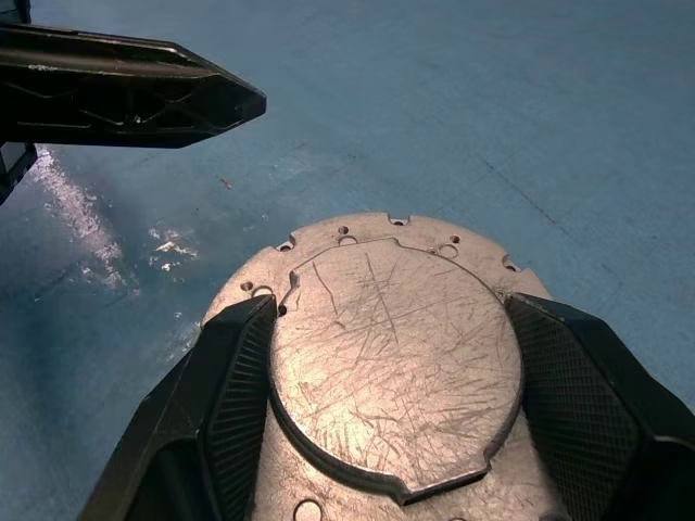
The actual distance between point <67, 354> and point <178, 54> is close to 99 mm.
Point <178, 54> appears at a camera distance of 106 mm.
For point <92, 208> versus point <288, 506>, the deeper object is point <92, 208>.
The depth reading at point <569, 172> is 193 mm.
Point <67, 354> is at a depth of 136 mm.
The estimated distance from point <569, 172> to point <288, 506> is 183 mm.
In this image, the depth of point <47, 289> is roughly 152 mm.
